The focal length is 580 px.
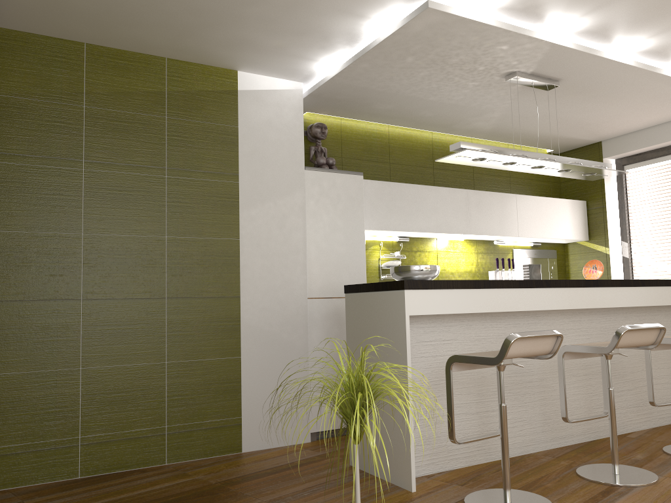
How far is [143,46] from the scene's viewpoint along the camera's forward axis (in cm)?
386

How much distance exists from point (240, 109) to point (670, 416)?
4.11m

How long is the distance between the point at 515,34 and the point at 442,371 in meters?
2.14

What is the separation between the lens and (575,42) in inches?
156

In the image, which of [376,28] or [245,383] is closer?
[376,28]

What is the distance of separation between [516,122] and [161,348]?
3742 mm

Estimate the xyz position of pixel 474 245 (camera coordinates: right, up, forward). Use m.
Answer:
(1.41, 0.06, 5.90)

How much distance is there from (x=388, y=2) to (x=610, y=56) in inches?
69.1

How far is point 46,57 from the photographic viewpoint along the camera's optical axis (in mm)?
3665

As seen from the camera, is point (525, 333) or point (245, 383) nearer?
point (525, 333)

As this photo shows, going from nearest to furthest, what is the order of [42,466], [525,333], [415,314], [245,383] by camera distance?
1. [525,333]
2. [415,314]
3. [42,466]
4. [245,383]

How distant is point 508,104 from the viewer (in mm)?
4937

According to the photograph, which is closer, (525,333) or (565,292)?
(525,333)

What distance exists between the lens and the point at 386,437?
10.9ft

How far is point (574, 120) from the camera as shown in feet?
17.8

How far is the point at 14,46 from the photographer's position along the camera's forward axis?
11.7 ft

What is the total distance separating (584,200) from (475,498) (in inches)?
171

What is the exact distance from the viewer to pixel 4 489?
132 inches

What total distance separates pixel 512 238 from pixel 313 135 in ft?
7.59

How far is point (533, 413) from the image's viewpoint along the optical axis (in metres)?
3.87

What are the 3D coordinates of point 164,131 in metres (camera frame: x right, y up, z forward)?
(-1.17, 0.82, 3.98)

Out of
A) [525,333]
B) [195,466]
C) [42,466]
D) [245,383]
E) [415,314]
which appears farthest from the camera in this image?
[245,383]

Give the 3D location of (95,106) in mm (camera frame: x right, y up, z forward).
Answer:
(-1561, 944, 3778)
